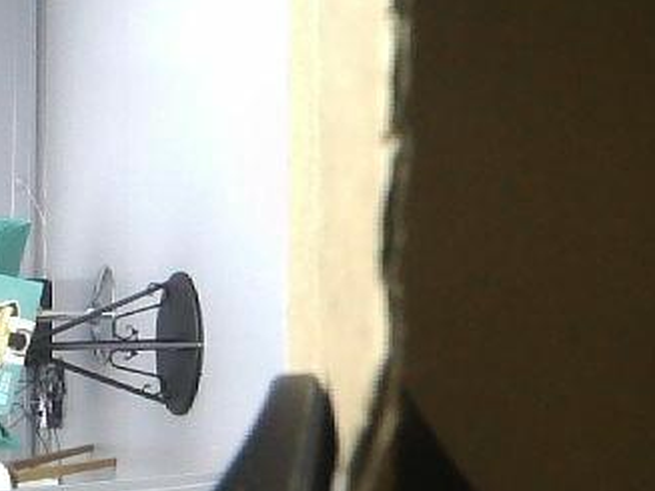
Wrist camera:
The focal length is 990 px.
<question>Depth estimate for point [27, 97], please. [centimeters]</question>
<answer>Estimated at 424.5cm.</answer>
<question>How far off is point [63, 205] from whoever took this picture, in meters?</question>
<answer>Maybe 4.125m.</answer>
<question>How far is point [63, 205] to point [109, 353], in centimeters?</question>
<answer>Just about 79.6cm.</answer>
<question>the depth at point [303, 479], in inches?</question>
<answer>3.6in from the camera.</answer>
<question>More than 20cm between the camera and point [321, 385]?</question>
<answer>Nope</answer>
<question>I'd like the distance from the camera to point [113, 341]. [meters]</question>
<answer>That's 3.519m.</answer>
